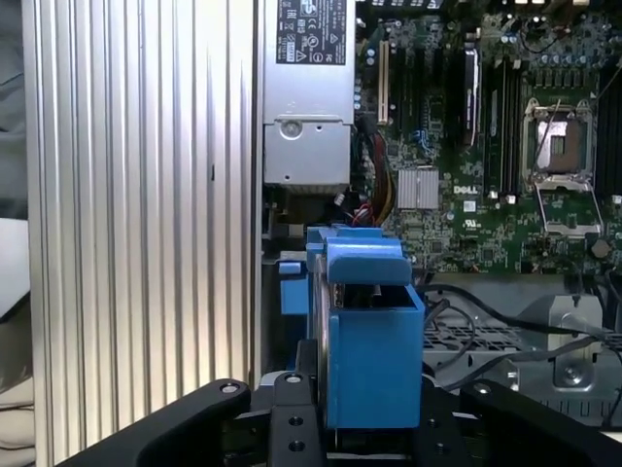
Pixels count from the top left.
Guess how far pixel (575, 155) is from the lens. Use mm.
417 mm
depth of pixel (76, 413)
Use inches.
18 in
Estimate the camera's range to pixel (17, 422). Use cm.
50 cm
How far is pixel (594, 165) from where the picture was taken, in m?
0.42 m
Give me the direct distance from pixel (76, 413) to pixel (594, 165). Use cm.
66 cm
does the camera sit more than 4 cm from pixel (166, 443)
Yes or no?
yes
